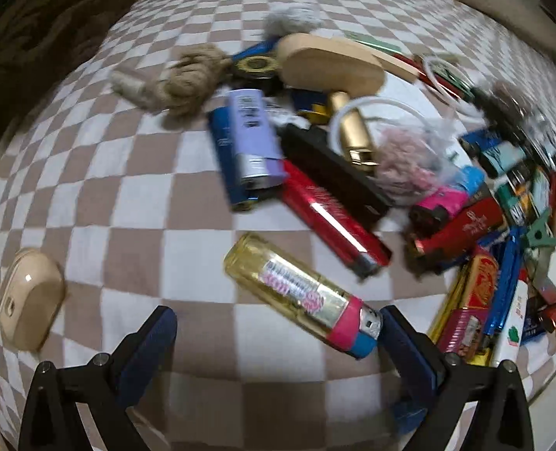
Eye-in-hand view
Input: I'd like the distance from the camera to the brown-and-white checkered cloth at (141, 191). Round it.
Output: Around 13 cm.
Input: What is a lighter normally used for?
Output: Making a flame to light things
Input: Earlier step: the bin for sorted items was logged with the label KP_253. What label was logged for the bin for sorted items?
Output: The bin for sorted items was logged with the label KP_253.
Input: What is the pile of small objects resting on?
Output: The pile is resting on a brown-and-white checkered cloth.
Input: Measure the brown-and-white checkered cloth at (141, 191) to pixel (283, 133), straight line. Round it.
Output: Around 9 cm.
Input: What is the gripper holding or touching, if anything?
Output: The pink-ended end of a clear yellowish lighter
